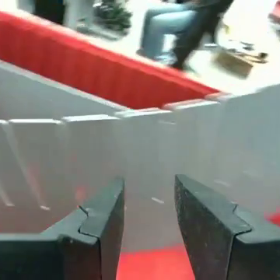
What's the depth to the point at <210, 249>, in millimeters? 72 millimeters.
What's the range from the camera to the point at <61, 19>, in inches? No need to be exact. 82 inches.
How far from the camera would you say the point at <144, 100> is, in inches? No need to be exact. 18 inches.
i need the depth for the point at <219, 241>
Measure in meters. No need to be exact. 0.07 meters.
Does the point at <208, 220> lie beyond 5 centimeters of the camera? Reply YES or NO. YES.
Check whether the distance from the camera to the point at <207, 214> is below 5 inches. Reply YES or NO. YES.
